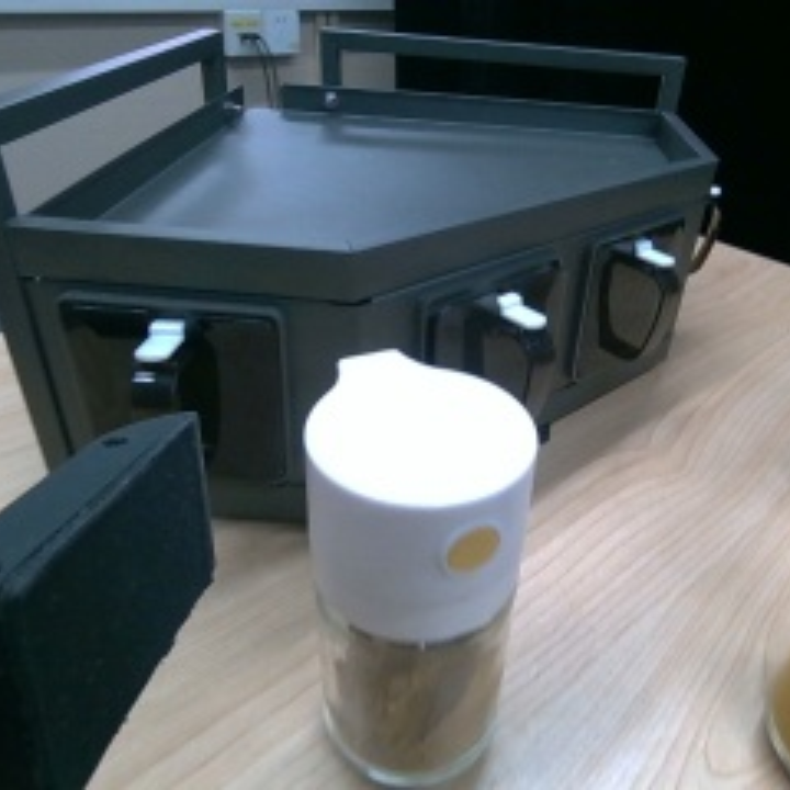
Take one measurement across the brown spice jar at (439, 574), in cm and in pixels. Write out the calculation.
Real size ≈ 5.8 cm
Endpoints: (315, 555), (516, 587)
Size in the image = √((516 - 315)² + (587 - 555)²) = 204 px
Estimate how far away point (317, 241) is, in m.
0.274
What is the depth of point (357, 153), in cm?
43.7
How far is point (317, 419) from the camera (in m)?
0.200
